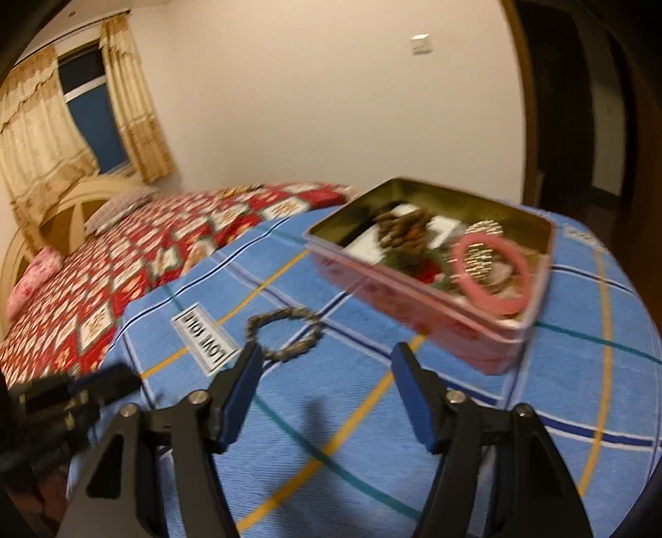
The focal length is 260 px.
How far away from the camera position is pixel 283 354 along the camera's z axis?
7.23 inches

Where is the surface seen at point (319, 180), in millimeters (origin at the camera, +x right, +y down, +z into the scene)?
(-27, -675, 1578)

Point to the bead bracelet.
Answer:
(286,335)

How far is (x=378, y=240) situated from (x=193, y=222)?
0.466 meters

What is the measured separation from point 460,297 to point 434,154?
1.170 m

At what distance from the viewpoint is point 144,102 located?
1.297m

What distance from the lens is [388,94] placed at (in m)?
0.964

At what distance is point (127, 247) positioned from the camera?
24.44 inches

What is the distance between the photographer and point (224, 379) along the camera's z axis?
0.279ft

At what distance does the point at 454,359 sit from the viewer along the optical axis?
0.495ft

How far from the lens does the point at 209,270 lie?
29.6cm

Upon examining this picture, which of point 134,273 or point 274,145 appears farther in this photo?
point 274,145

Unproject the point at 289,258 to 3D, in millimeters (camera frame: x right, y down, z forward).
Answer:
(-39, -27, 285)

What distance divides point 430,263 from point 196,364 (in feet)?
0.738

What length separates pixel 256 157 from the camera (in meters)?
1.733

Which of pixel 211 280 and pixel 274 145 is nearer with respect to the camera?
pixel 211 280

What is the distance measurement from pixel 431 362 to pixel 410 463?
70mm

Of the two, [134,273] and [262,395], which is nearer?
[262,395]
